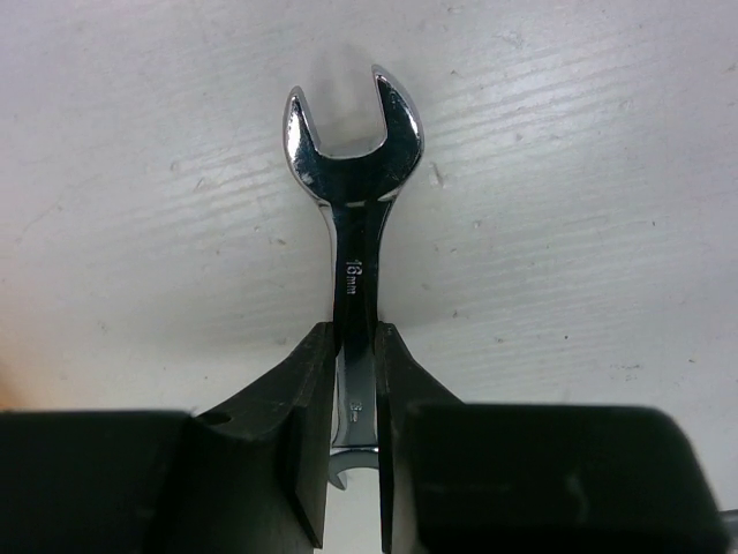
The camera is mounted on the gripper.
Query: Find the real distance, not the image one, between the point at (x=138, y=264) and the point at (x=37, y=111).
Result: approx 48 mm
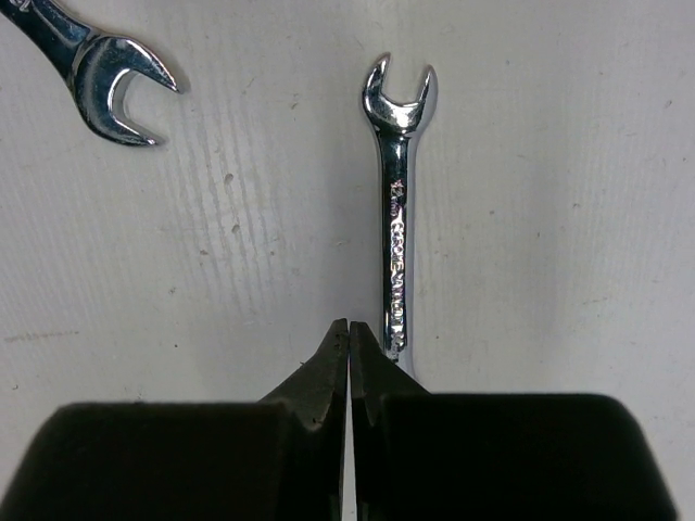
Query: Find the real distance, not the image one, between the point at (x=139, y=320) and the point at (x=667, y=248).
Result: approx 205 mm
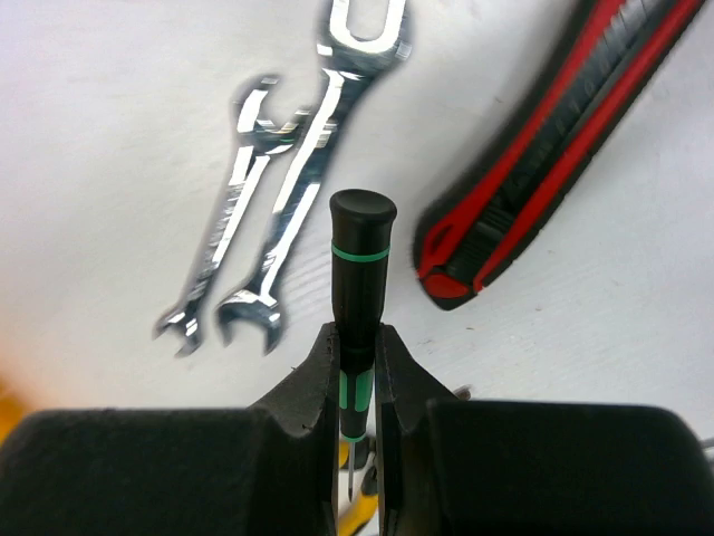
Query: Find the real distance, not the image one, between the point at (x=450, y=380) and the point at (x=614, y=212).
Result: approx 105 mm
